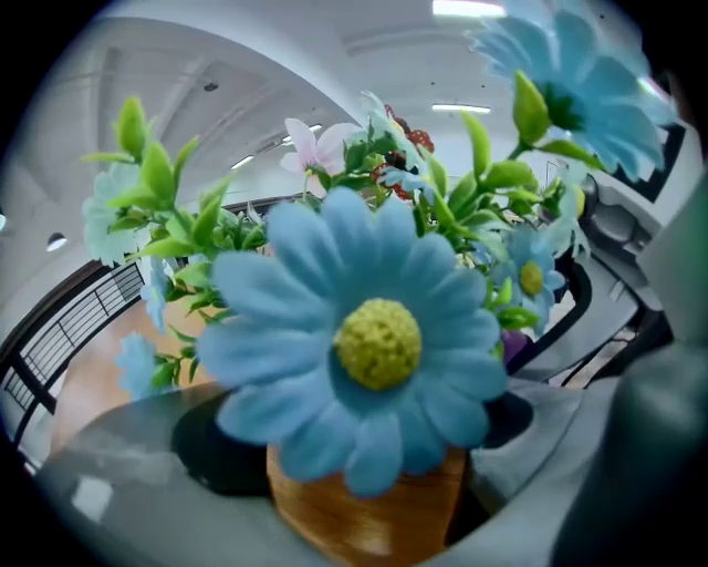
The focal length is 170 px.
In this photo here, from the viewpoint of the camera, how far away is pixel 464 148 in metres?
3.09

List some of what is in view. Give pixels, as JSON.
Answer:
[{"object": "large blue flower", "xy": [372, 343]}]
